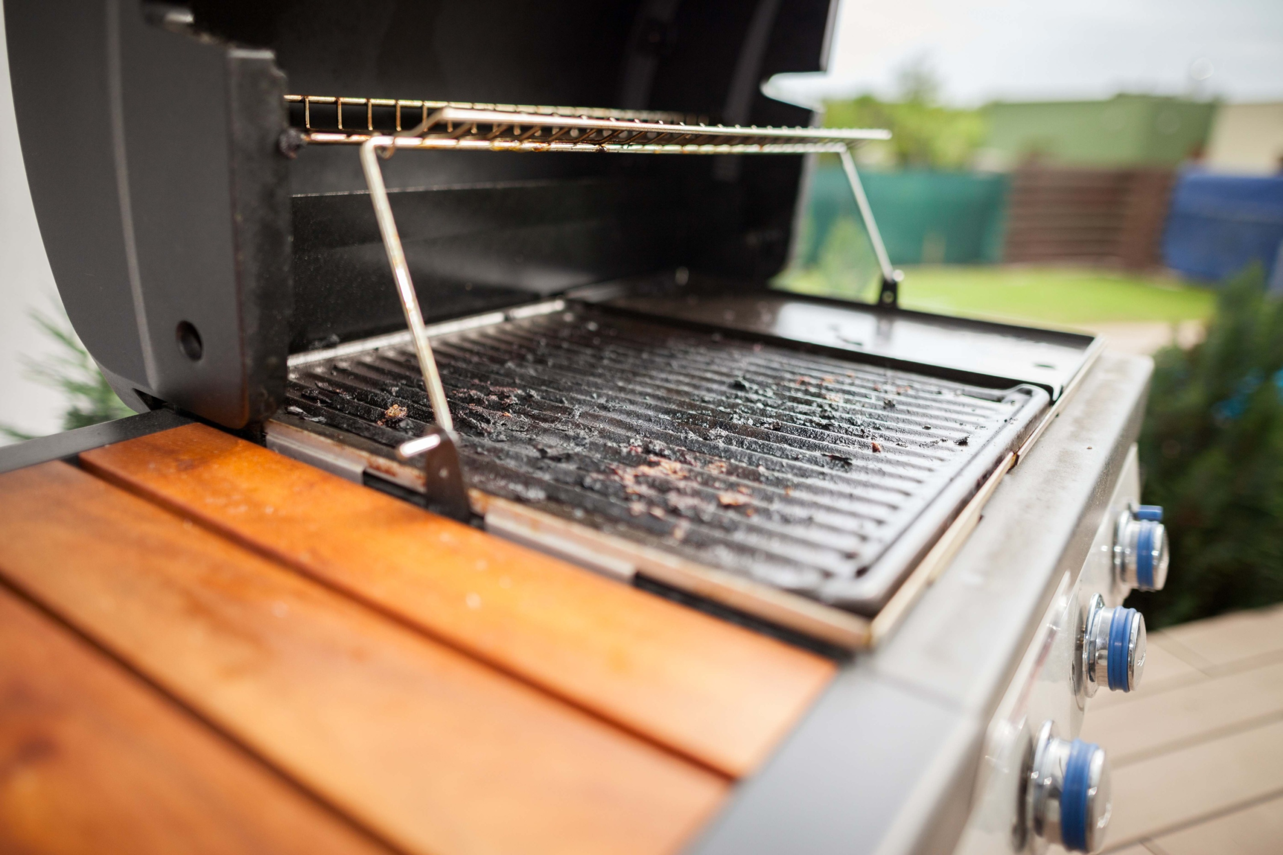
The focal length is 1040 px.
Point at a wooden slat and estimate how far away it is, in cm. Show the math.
Location: (491, 594)
Opposite edges: (96, 450), (794, 717)
Size in pixels = sqrt((794 - 96)^2 + (717 - 450)^2) = 747 px
Actual size: about 33.4 cm
Distance = focal length * actual size / size in pixels = 1040 * 33.4 / 747 = 46.5 cm
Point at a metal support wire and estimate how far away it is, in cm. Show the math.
Location: (404, 277)
Opposite edges: (366, 141), (445, 429)
Size in pixels = sqrt((445 - 366)^2 + (429 - 141)^2) = 299 px
Actual size: about 15.6 cm
Distance = focal length * actual size / size in pixels = 1040 * 15.6 / 299 = 54.3 cm
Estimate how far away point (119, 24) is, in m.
0.55
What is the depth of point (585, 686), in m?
0.42
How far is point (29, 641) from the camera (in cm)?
43.1
